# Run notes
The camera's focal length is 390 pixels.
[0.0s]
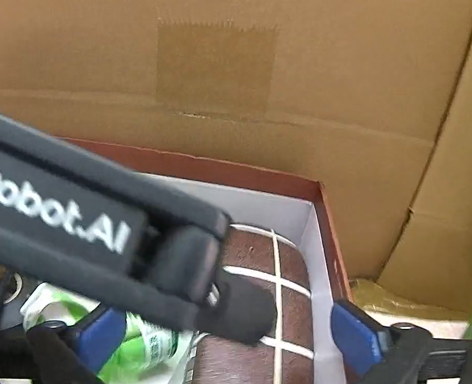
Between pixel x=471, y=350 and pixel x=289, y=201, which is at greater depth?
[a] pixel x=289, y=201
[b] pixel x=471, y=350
[a]
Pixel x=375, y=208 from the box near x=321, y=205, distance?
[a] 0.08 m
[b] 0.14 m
[a]
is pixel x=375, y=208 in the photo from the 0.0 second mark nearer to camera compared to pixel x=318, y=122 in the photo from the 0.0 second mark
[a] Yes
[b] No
[b]
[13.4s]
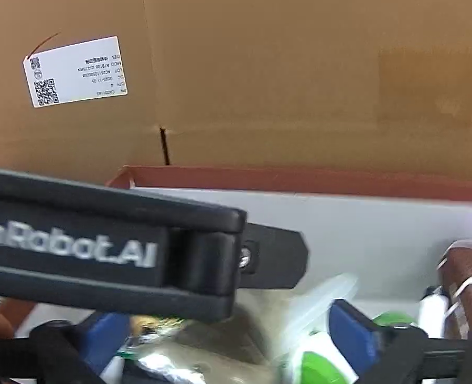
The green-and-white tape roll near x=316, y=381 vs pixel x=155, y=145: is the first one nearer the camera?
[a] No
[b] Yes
[b]
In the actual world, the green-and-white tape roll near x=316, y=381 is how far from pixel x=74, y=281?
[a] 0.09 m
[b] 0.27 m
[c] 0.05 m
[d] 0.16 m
[d]
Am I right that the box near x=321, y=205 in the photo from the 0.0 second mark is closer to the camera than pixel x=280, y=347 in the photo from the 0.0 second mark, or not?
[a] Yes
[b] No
[b]
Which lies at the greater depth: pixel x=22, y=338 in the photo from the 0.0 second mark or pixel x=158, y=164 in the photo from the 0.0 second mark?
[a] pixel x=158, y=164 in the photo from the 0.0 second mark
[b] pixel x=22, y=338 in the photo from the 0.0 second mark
[a]
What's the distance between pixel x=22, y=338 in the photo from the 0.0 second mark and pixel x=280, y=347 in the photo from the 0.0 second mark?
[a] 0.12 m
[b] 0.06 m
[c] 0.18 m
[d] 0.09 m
[a]
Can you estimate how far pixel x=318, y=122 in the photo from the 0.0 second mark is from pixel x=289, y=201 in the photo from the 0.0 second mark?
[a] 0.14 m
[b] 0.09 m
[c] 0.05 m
[c]
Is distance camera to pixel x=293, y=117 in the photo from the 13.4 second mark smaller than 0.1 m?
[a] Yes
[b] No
[b]
